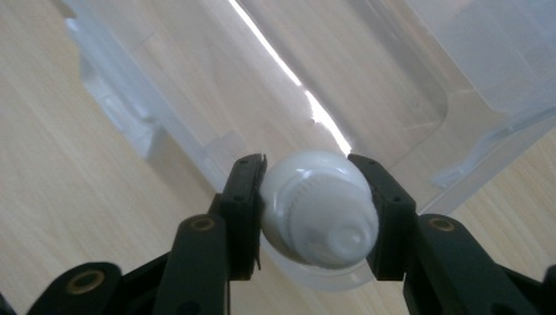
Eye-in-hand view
Query: In three-dimensional space, how far apart are the spot at [277, 230] and the spot at [535, 79]? In cm, please. Number only.
Result: 29.4
Query: In three-dimensional space, how far apart are the spot at [312, 204] and the spot at [533, 47]? In cm, please. Number only.
Result: 29.5
Query: In three-dimensional space, how far apart are the spot at [311, 131] and the spot at [289, 230]? In cm, please. Number only.
Result: 17.3
